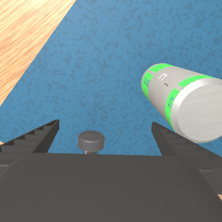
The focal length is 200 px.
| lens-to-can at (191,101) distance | 14.8 centimeters. |
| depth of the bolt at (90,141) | 26.3 centimeters. |
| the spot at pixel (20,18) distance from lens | 24.9 centimeters. |
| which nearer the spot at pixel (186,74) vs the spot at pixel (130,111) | The spot at pixel (186,74). |
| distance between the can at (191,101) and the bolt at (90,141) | 15.1 centimeters. |
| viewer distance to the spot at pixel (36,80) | 27.1 centimeters. |
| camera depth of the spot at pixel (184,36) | 26.1 centimeters. |
